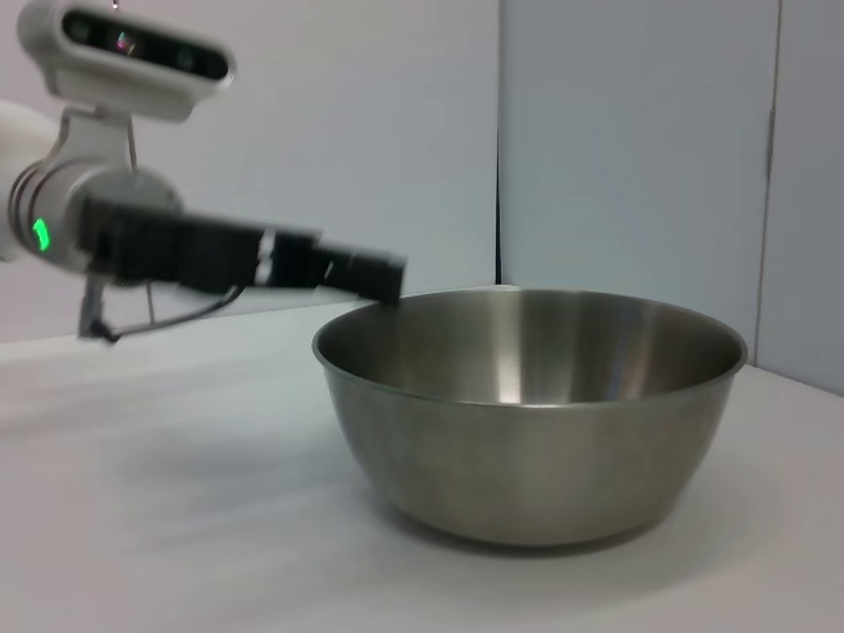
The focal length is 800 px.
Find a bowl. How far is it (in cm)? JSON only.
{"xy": [528, 422], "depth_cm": 32.8}
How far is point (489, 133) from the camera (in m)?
0.942
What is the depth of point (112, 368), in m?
0.683
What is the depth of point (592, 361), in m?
0.499
